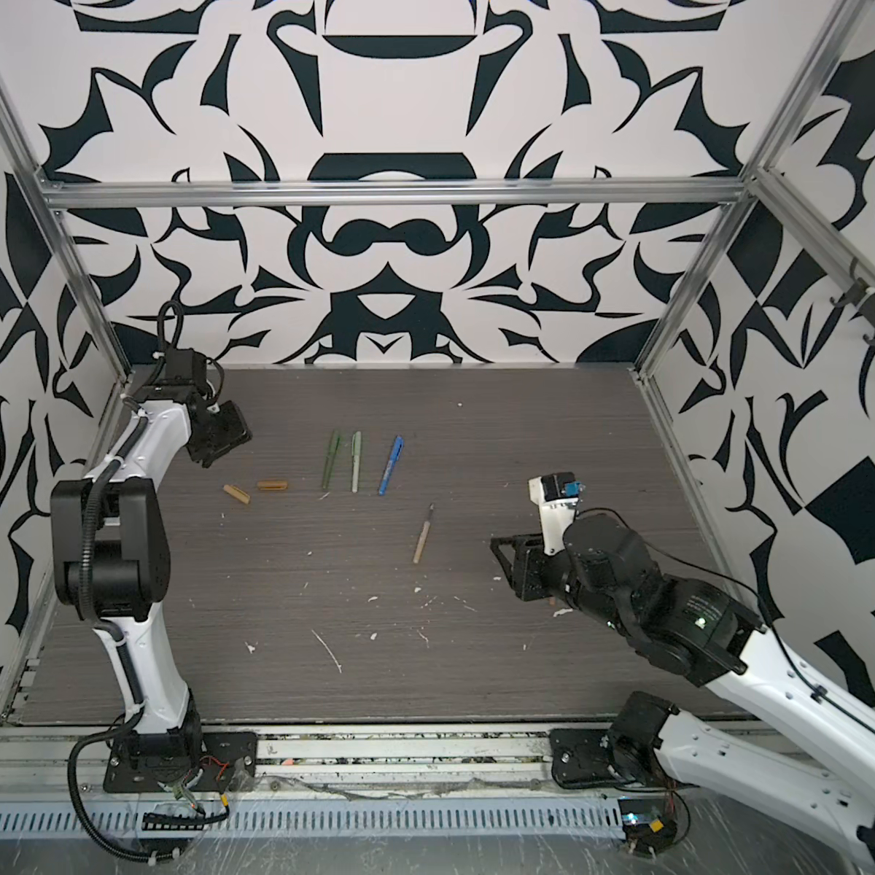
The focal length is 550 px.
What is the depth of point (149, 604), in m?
0.56
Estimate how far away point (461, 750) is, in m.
0.76
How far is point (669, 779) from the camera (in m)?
0.64
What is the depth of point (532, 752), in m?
0.76
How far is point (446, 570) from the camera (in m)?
0.94
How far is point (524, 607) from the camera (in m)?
0.90
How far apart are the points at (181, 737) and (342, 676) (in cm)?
25.7
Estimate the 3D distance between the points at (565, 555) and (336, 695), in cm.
41.5
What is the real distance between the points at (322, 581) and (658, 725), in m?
0.51
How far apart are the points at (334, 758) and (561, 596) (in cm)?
40.6
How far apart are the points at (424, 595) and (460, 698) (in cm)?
16.2
